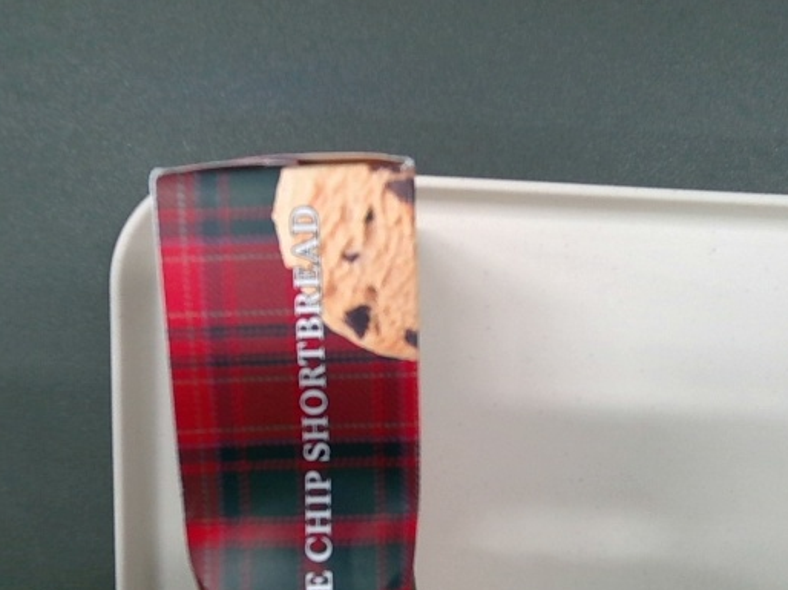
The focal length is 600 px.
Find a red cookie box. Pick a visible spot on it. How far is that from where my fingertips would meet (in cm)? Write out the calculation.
Where the fingertips would meet: at (326, 564), depth ≈ 16.3 cm
Red cookie box: at (293, 460), depth ≈ 9.6 cm
Forward = object depth - fingertip depth = 9.6 - 16.3 = -6.7 cm
Right of the fingertips ≈ 0.0 cm
Down from the fingertips ≈ -3.8 cm
Straight-line distance = sqrt(forward^2 + right^2 + down^2) = sqrt((-6.7)^2 + 0.0^2 + (-3.8)^2) = 7.7 cm
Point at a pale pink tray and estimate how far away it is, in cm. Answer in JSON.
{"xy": [612, 460], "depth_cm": 19.5}
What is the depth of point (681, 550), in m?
0.200
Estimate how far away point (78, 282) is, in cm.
18.6
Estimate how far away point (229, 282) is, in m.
0.092
